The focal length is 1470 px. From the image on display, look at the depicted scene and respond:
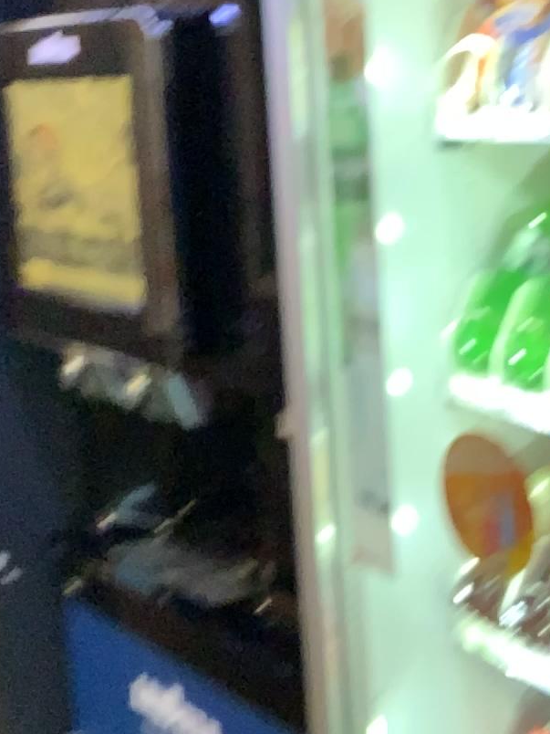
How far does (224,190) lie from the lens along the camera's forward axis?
1.61 metres

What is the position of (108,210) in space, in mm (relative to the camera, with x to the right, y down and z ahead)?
(-196, -184, 1722)

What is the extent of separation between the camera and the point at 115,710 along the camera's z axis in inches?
80.1

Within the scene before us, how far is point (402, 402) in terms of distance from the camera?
156cm

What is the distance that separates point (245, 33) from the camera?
4.65ft

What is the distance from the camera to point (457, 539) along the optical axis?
1346mm

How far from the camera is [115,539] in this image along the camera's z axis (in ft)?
7.20

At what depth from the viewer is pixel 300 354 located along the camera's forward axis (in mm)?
1450

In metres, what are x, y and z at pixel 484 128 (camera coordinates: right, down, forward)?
(0.20, -0.23, 1.42)

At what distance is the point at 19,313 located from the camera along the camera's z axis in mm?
1886

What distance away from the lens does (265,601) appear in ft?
5.39
